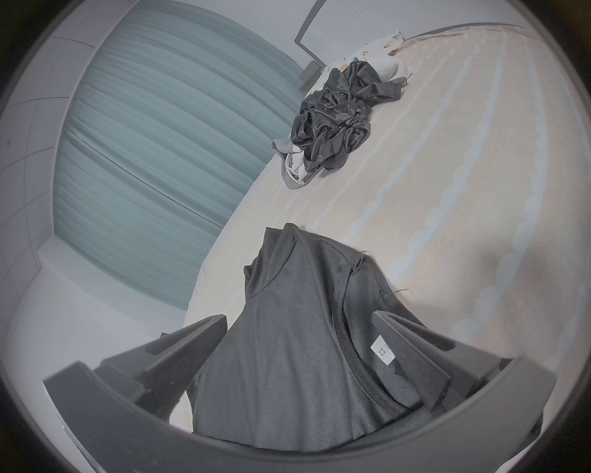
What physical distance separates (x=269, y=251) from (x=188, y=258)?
6.026ft

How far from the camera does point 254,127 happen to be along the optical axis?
48.28 inches

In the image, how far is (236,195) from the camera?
148.4 cm

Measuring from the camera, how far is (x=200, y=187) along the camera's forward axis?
134.5cm

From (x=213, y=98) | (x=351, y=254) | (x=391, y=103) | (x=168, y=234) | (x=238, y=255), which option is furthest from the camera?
(x=168, y=234)

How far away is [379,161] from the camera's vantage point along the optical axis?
213mm

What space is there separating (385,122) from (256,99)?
55.45 inches

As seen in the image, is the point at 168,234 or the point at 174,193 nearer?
the point at 174,193

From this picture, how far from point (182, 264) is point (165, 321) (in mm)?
989

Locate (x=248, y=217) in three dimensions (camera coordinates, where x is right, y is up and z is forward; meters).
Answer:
(-0.205, 0.082, 0.682)

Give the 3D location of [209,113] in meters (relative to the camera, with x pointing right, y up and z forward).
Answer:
(-0.736, 1.056, 1.051)

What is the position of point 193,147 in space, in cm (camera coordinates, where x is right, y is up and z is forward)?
(-90.7, 79.2, 115.6)

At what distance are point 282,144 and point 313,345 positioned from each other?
417 millimetres

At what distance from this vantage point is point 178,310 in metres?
1.97

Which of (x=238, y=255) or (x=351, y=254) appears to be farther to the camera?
(x=238, y=255)

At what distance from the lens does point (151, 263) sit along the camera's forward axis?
1.53 meters

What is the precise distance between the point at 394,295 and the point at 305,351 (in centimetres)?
11.3

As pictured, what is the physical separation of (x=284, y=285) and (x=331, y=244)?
0.10 m

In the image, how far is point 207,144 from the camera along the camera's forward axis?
118.2 cm

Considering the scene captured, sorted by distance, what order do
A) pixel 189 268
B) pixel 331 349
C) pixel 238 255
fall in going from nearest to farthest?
pixel 331 349 < pixel 238 255 < pixel 189 268

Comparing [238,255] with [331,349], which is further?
[238,255]

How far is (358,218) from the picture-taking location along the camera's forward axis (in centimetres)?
19.7

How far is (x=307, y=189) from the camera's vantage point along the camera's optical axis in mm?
354
